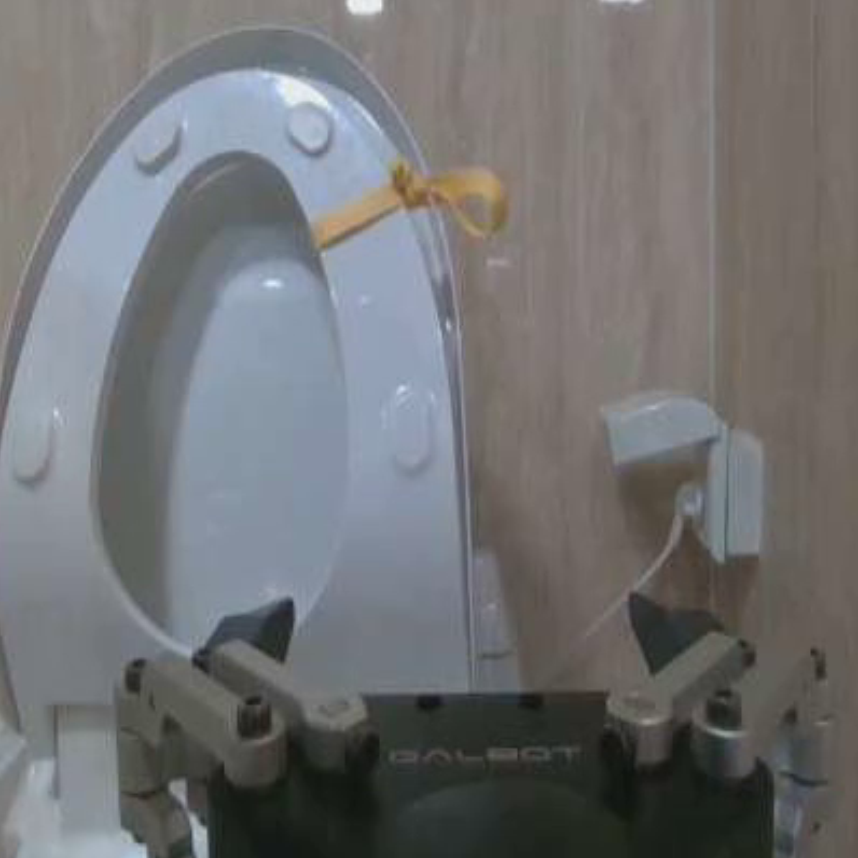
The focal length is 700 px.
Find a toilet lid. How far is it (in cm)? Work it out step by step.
Location: (227, 406)
Edges: (0, 381), (458, 352)
Span in pixels = sqrt((458 - 0)**2 + (381 - 352)**2) = 459 px
Actual span ~ 34.2 cm
Depth = focal length * actual span / span in pixels = 700 * 34.2 / 459 = 52.2 cm
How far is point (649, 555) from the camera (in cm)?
80.5
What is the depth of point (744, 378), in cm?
71.3
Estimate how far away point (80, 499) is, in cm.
49.4
